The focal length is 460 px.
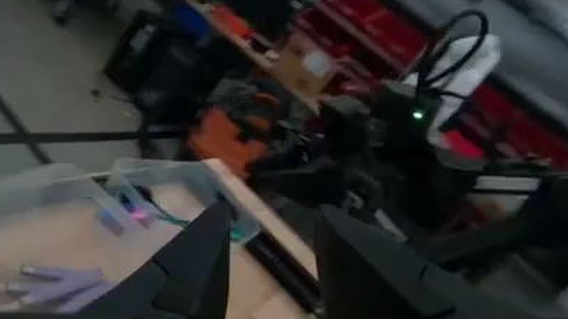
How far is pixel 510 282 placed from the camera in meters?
4.837

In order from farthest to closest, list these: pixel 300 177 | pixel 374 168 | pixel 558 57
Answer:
pixel 558 57 → pixel 374 168 → pixel 300 177

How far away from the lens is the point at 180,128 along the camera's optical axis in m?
3.176

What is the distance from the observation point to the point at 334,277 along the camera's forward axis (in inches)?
3.69

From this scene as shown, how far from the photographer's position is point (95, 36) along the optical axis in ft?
11.662

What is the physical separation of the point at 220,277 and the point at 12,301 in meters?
0.393

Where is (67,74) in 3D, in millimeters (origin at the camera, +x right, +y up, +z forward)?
(-1371, 538, 2759)

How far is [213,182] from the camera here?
0.748m

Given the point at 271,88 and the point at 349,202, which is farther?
the point at 271,88

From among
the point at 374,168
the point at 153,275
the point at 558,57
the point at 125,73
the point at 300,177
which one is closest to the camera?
the point at 153,275

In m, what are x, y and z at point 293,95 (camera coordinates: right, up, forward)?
(0.056, 0.409, 2.955)

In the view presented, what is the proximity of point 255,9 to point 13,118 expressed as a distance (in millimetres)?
2976

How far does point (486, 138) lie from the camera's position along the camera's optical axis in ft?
12.108

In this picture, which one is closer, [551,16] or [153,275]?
[153,275]

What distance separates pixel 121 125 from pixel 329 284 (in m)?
2.793

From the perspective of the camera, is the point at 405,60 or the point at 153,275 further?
the point at 405,60

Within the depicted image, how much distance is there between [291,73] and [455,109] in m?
0.976

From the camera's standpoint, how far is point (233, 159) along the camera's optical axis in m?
2.757

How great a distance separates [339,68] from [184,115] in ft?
3.562

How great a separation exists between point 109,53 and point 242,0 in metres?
1.608

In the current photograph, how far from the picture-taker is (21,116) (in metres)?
2.108

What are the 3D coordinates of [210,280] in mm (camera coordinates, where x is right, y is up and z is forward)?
(-12, -20, 74)

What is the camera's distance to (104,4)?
13.812ft
